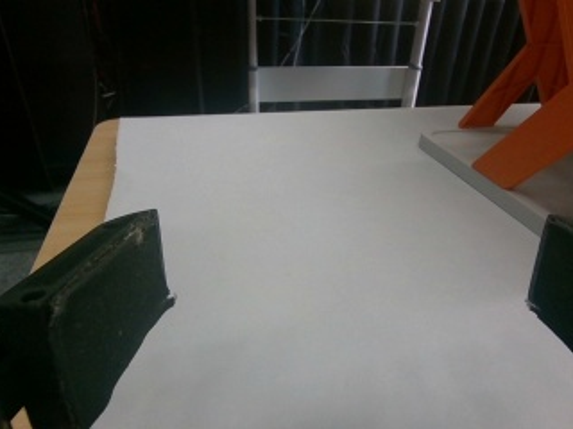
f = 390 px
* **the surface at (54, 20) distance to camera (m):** 1.260
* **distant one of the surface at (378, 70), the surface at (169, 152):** surface at (378, 70)
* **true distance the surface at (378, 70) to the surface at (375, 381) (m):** 1.757
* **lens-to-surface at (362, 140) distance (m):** 0.356
